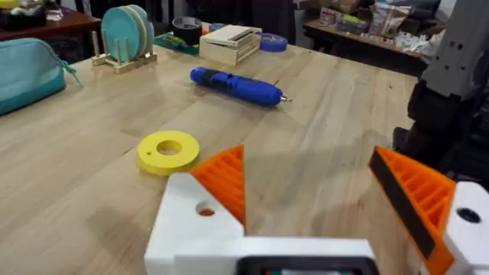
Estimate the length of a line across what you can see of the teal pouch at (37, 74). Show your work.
Physical size ≈ 10.8 cm
Edges: (37, 39), (37, 101)
Size in pixels = 101 - 39 = 62 px
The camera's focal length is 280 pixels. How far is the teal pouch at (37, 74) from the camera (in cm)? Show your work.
Depth = focal length · physical size / size in pixels = 280 · 10.8 / 62 = 48.8 cm
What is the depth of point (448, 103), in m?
0.36
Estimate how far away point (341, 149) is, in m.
0.49
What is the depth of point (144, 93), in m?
0.57
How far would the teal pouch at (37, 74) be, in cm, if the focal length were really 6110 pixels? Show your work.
Depth = focal length · physical size / size in pixels = 6110 · 10.8 / 62 = 1064.3 cm
